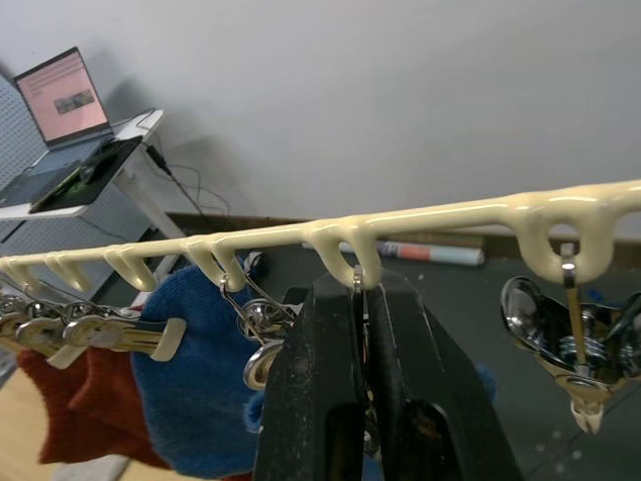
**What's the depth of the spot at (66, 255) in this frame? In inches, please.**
about 4.8 inches

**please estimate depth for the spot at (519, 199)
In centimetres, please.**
about 6.9 centimetres

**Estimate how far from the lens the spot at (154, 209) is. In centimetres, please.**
about 112.1 centimetres

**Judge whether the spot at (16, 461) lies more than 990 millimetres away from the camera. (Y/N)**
N

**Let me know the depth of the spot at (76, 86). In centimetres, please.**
about 109.6 centimetres

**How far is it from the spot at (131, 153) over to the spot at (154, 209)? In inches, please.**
about 7.8 inches

